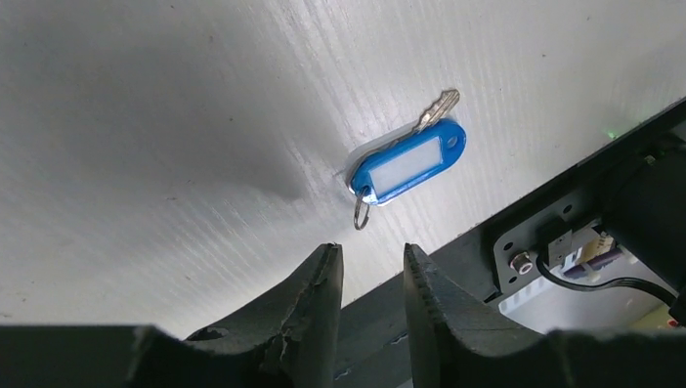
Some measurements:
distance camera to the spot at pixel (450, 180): 0.18 m
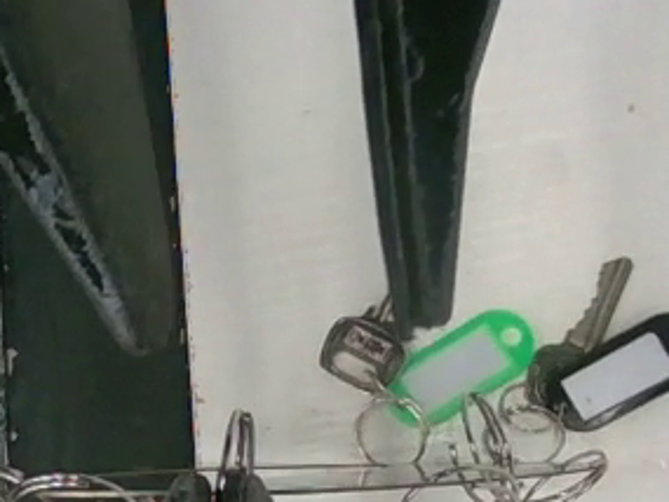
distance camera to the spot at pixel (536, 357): 0.31 m
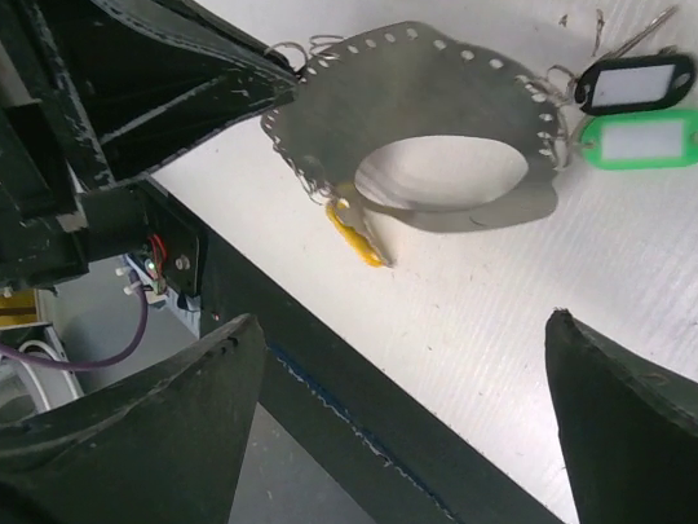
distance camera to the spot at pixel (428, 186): 0.30 m
